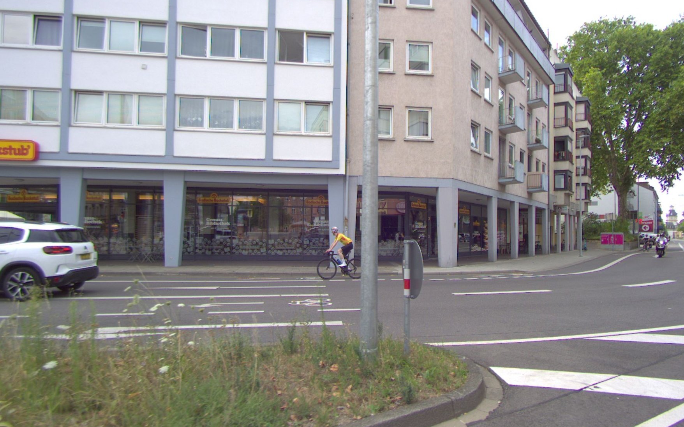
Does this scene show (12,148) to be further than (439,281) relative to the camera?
Yes

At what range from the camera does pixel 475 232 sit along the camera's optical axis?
26.3 metres

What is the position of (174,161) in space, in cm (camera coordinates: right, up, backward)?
(-659, 197, -1533)

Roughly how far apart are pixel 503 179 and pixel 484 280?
34.7 ft

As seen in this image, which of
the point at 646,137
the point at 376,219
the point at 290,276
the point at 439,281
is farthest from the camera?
the point at 646,137

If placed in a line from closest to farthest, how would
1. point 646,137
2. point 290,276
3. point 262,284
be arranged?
point 262,284 → point 290,276 → point 646,137

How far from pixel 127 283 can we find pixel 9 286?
253 cm

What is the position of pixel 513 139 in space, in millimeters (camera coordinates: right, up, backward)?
(10505, 4388, -23300)

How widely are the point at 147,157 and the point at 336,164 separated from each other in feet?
24.3

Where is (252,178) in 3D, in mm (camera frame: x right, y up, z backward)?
(-3682, 1416, -16006)

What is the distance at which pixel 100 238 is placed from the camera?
8.87 meters

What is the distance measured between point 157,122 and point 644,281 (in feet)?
58.8

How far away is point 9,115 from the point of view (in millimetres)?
15064

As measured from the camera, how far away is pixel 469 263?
1711 cm

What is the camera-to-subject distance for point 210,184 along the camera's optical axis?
18.7 m

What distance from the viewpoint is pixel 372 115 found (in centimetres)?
395

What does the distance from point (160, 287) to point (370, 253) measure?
7.85 metres

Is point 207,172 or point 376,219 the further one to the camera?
point 207,172

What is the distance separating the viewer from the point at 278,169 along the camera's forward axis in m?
15.7

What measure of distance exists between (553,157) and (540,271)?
1891 centimetres

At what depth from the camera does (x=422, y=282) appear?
1094 cm

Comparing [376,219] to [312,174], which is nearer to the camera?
[376,219]

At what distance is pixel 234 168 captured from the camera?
15764 millimetres
